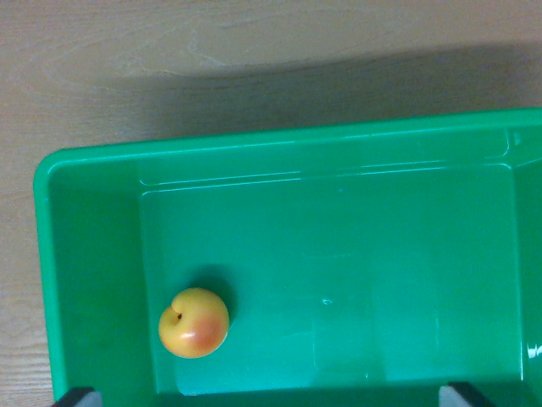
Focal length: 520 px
dist the green plastic bin at column 253, row 144 to the spot at column 374, row 194? Answer: About 164 mm apart.
dist the light wooden table at column 170, row 51 to the small yellow-orange fruit at column 195, row 322? Answer: About 248 mm apart.
dist the spot at column 48, row 316 to the spot at column 157, row 47? Answer: About 257 mm apart.
dist the spot at column 457, row 26 to the spot at column 416, row 264? Answer: About 215 mm apart.
